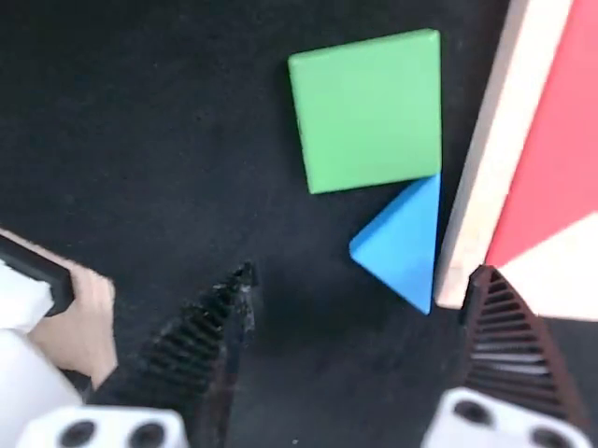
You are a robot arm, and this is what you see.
closer one (pixel [426, 348], the green square at [366, 109]) ... the green square at [366, 109]
depth reading for pixel [321, 282] ... 14.4 centimetres
distance between pixel [303, 207] and the green square at [366, 109] ... 3.8 centimetres
